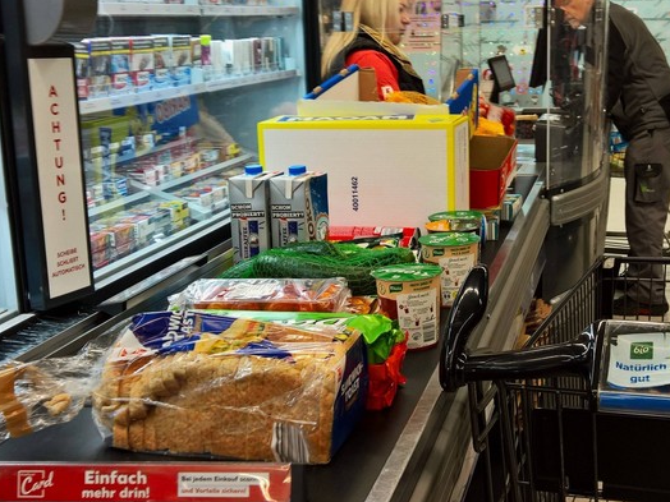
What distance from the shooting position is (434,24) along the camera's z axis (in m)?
4.61

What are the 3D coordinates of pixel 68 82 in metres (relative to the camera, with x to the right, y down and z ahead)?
(-0.51, -0.33, 1.84)

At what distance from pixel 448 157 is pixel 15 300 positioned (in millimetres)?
1062

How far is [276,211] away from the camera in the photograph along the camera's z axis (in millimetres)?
2086

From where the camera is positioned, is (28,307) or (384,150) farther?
(384,150)

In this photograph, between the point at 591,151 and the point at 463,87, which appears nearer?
the point at 463,87

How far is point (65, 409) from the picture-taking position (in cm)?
138

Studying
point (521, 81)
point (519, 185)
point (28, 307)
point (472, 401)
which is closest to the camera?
point (472, 401)

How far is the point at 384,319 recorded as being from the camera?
148cm

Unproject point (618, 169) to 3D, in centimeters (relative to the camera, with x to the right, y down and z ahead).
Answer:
(179, -52, 581)

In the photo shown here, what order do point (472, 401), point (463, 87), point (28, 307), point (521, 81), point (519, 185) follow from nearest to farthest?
point (472, 401) < point (28, 307) < point (463, 87) < point (519, 185) < point (521, 81)

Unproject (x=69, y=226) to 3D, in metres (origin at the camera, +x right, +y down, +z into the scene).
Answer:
(-0.52, -0.05, 1.87)

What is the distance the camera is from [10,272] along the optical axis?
182 centimetres

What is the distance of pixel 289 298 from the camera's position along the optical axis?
65.8 inches

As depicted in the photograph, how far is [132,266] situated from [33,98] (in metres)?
0.58

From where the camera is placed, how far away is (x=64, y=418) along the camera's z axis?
1.38 m

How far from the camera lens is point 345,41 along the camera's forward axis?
3.70m

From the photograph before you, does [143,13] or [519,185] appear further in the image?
[519,185]

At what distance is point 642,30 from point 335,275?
361 cm

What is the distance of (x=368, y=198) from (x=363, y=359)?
3.50 ft

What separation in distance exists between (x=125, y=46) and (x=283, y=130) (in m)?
0.82

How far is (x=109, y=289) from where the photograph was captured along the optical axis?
206 centimetres

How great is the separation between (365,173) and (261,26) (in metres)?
1.79
